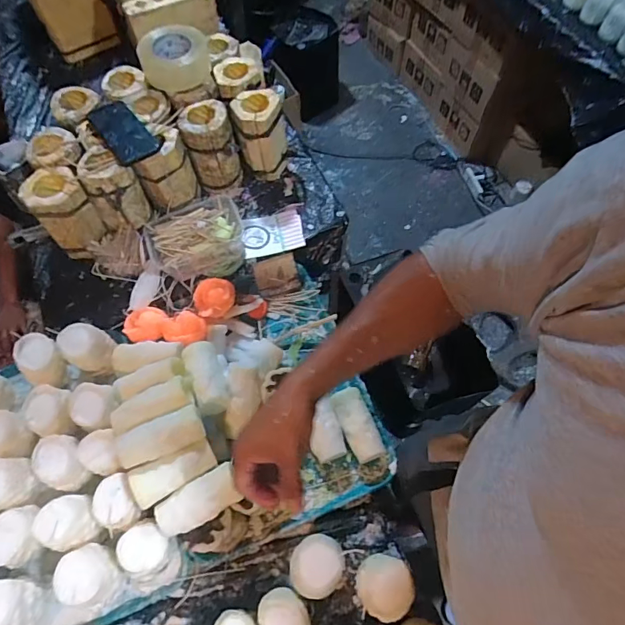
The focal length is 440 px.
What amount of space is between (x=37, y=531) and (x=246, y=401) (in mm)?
318

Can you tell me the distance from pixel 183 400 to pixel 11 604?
1.043 ft

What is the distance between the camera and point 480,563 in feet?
1.114

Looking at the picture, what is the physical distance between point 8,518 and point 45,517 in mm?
54

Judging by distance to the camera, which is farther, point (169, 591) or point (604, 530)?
point (169, 591)

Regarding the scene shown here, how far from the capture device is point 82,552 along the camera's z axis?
573 millimetres

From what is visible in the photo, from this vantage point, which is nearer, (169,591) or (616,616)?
(616,616)

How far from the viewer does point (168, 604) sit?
24.38 inches

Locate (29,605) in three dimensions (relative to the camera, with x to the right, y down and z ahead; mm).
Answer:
(-364, 376, 554)

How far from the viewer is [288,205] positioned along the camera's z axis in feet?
2.872

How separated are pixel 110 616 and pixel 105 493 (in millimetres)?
173

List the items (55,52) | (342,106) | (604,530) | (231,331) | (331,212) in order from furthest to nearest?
(342,106)
(55,52)
(331,212)
(231,331)
(604,530)

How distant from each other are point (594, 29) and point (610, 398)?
1415 mm

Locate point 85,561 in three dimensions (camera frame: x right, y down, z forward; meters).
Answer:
(-0.299, 0.328, 0.569)

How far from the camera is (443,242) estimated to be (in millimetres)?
461

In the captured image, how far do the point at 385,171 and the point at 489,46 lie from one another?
0.570 meters

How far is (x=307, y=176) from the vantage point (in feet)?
2.987

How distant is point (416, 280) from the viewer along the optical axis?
1.523 feet

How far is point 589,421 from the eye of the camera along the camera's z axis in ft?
0.770

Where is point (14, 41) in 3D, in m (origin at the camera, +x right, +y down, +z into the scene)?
(-0.766, -0.696, 1.103)

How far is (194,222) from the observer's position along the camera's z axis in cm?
75.8

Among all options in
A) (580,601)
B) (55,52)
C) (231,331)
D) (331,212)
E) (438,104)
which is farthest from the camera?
(438,104)
